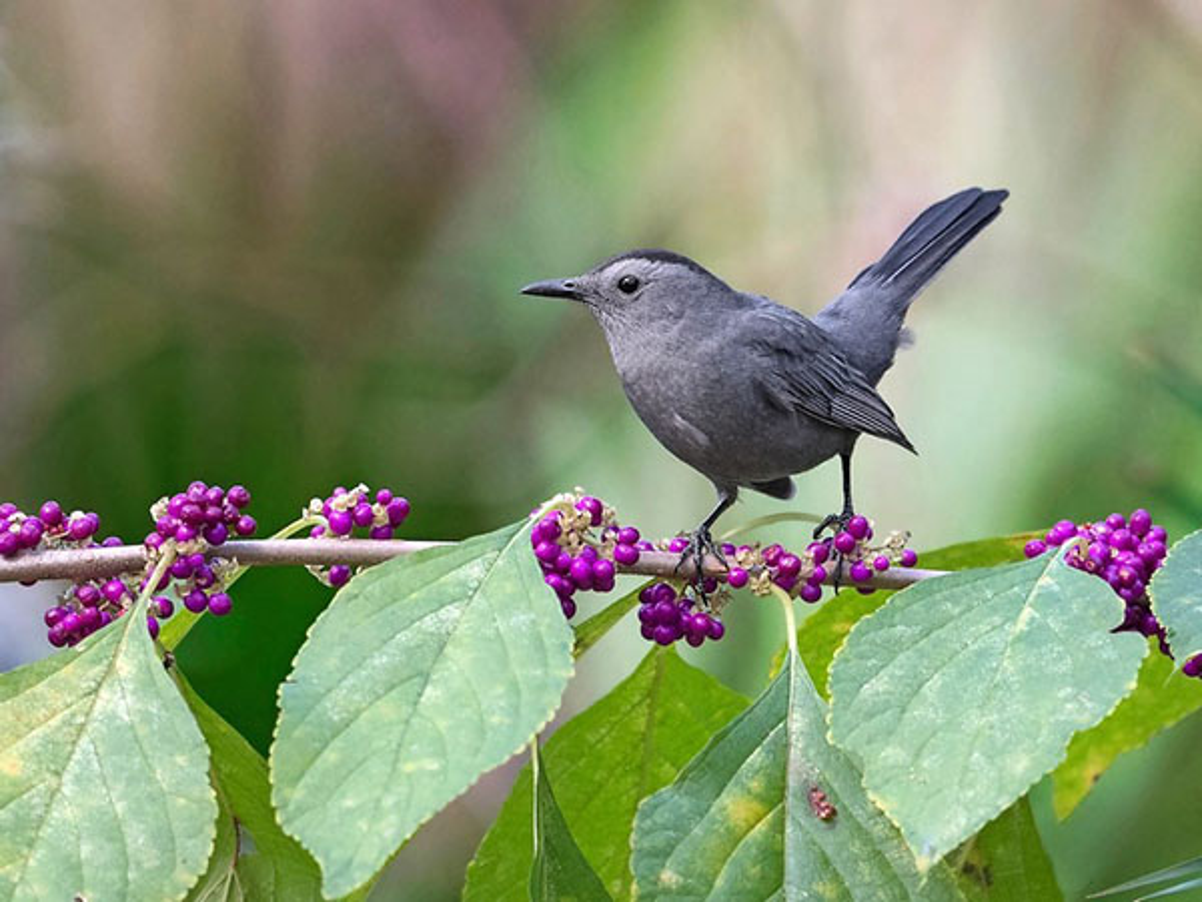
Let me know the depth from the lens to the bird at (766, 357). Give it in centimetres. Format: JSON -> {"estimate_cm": 88.8}
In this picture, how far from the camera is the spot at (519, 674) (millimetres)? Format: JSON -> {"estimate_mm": 506}
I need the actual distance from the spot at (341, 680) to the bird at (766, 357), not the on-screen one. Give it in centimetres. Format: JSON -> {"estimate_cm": 40.2}
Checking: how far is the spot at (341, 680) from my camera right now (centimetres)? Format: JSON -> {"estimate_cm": 51.3}
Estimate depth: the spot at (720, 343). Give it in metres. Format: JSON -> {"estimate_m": 0.884}
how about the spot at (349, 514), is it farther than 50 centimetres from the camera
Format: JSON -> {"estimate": true}
